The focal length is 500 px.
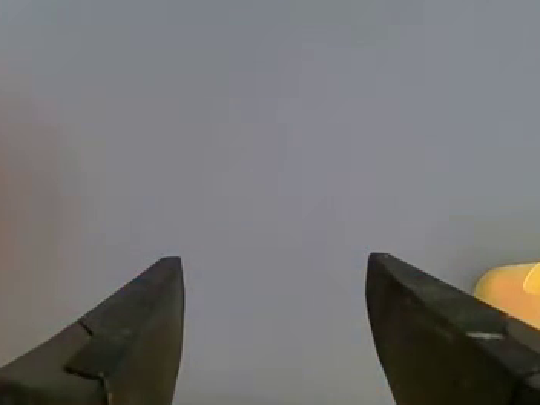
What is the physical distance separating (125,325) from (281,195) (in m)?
0.19

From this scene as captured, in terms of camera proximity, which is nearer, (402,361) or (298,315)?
(402,361)

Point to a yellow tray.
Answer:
(513, 283)

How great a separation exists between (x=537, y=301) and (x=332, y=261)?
0.09 m

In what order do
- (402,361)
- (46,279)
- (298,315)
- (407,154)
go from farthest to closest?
(407,154) → (298,315) → (46,279) → (402,361)

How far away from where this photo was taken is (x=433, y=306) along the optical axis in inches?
3.22

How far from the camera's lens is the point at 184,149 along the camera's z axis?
0.25m

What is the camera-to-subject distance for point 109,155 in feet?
0.80

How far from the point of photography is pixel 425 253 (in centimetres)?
27.5

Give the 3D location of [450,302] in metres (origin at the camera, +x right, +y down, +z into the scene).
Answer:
(0.029, 0.016, 0.083)

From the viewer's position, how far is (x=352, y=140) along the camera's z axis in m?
0.27

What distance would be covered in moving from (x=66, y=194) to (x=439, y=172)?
198 millimetres

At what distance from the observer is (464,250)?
280 millimetres

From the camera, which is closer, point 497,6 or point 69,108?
point 69,108

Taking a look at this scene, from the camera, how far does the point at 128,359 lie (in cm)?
6.4

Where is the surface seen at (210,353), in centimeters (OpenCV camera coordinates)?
(-3.0, 7.5, 24.6)

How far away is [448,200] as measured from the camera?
0.28 meters

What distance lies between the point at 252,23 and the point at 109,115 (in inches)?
3.56
